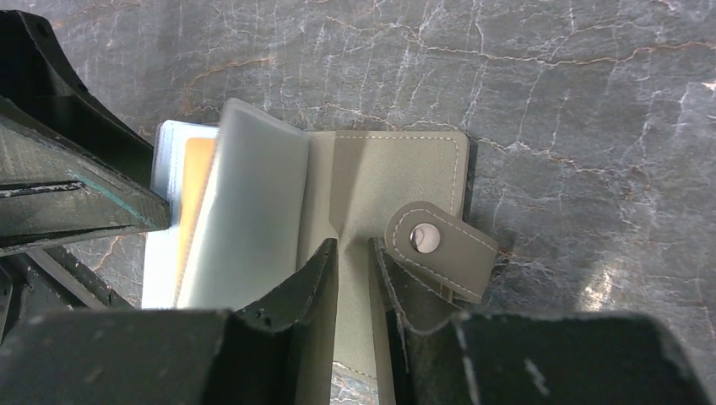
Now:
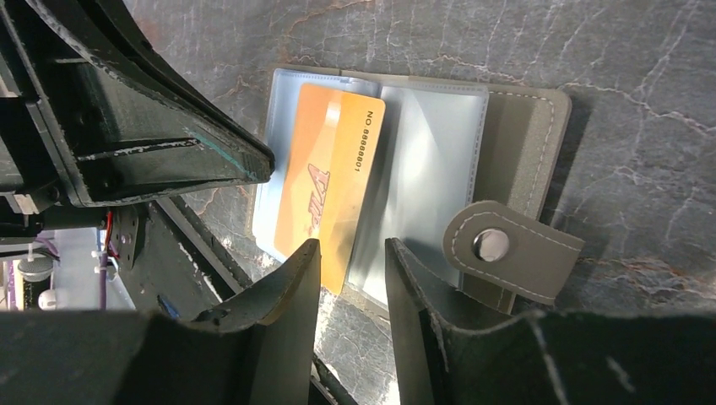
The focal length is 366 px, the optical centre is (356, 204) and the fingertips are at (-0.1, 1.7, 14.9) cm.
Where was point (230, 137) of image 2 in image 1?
[123, 180]
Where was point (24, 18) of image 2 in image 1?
out of view
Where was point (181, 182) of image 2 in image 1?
[61, 232]
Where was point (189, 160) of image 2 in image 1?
[72, 206]
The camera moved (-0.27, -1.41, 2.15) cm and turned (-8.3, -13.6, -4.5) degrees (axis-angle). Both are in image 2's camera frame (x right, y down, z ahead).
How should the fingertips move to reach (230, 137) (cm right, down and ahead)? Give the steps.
Match in image 1: (123, 180)
Lens distortion: small
With the camera's turn undone = (123, 180) rotated by (8.3, 13.6, 4.5) degrees = (232, 118)
Parallax in y = 118 − 137 = -19 px
Pixels from centre = 118 − 204 = -86 px
Depth = (focal length × move down − pixels from centre × move ahead) / parallax = (366 × (-1.41) − (-86) × 2.15) / (-19) = (-516.06 − (-184.9)) / (-19) = -331.16 / (-19) = 17.4 cm
Right of the camera = (x − centre x) × depth / focal length = (230 − 356) × 17.4 / 366 = -6.0 cm
Down from the camera = (y − centre y) × depth / focal length = (137 − 204) × 17.4 / 366 = -3.2 cm
Offset = (right, down, depth) − fingertips = (-6.0, -3.2, 17.4) − (-0.1, 1.7, 14.9) = (-5.9, -4.9, 2.5) cm
Between the fingers? no
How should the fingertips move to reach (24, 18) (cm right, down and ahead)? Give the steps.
Match in image 1: out of view, so can't triangulate
Depth by eye ≈ 13.1 cm
Right of the camera = (x − centre x) × depth / focal length = (24 − 356) × 13.1 / 366 = -11.9 cm
Down from the camera = (y − centre y) × depth / focal length = (18 − 204) × 13.1 / 366 = -6.7 cm
Offset = (right, down, depth) − fingertips = (-11.9, -6.7, 13.1) − (-0.1, 1.7, 14.9) = (-11.8, -8.4, -1.8) cm
Between the fingers? no
